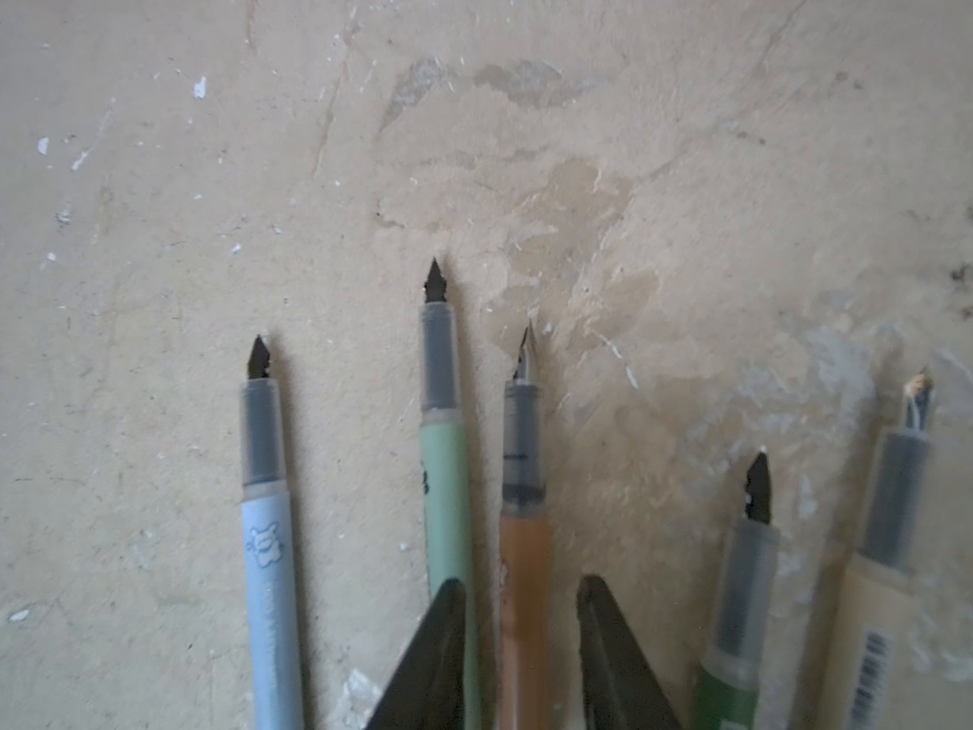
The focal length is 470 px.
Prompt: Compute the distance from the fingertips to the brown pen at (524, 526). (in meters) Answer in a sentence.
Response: The distance from the fingertips to the brown pen at (524, 526) is 0.019m.

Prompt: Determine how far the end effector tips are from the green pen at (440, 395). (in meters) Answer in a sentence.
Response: Right now, the green pen at (440, 395) is 0.050m from the gripper tips.

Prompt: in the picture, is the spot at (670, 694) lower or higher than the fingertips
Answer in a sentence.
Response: The spot at (670, 694) is lower in the picture.

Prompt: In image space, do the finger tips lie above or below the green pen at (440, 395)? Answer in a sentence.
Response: In the frame, the finger tips are below the green pen at (440, 395).

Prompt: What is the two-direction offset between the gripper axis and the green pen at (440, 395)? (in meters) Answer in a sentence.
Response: The sideways and vertical offset from the gripper's axis to the green pen at (440, 395) is 0.018m to the left and 0.020m up.

